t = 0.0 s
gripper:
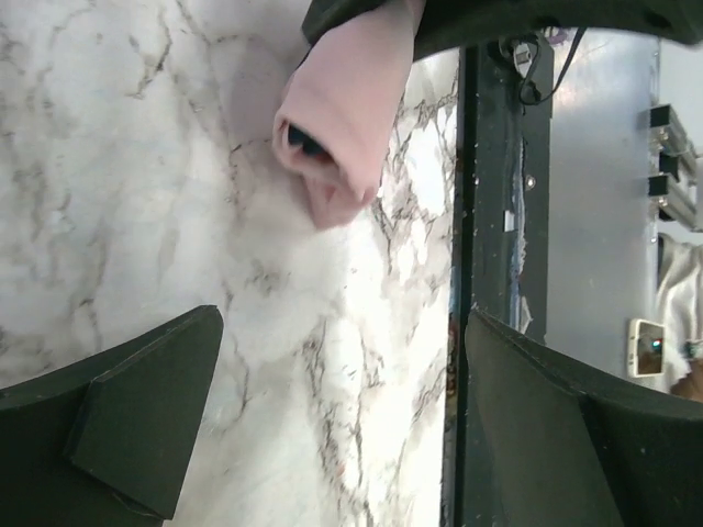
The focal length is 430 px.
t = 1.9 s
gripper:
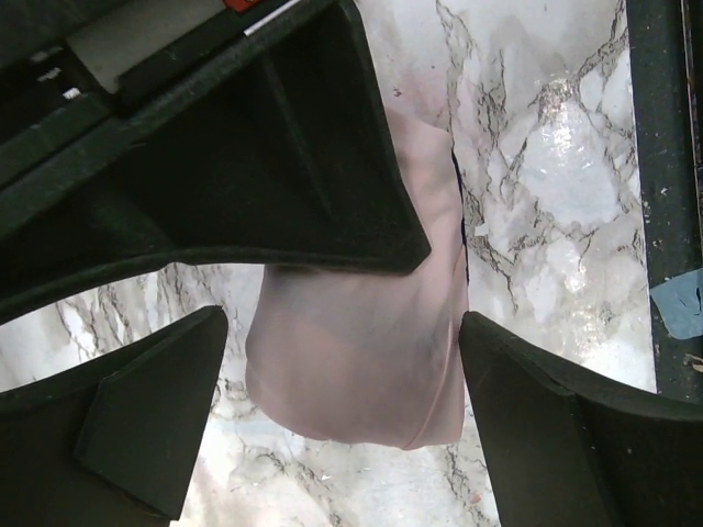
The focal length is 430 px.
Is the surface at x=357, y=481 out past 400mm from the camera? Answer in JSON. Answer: {"estimate": false}
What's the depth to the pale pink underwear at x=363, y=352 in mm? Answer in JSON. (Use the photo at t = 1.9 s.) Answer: {"estimate_mm": 125}
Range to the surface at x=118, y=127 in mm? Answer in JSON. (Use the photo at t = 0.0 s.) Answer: {"estimate_mm": 142}
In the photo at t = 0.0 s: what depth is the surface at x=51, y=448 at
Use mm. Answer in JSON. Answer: {"estimate_mm": 69}
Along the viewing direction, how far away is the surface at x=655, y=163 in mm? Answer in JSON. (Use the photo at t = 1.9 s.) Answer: {"estimate_mm": 198}
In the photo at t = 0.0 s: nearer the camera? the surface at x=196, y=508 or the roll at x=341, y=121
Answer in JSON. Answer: {"estimate": "roll at x=341, y=121"}
